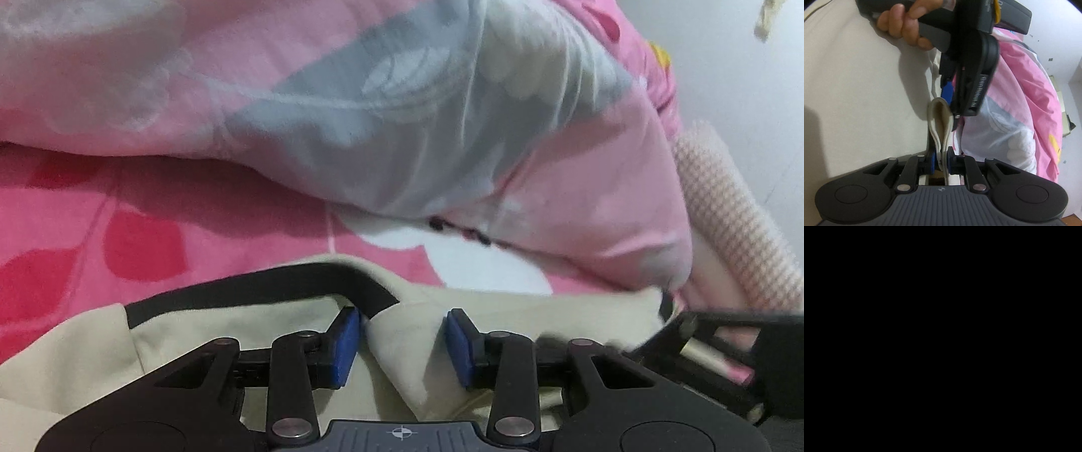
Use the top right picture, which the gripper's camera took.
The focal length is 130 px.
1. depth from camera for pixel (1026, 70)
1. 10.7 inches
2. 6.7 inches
1
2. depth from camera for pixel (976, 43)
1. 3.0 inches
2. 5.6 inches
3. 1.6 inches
1
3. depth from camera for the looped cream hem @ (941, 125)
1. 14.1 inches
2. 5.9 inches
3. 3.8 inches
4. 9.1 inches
2
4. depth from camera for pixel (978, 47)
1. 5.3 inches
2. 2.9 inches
2
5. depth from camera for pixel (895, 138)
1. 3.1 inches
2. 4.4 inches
2
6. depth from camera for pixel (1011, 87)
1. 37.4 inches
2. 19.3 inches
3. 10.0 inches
3
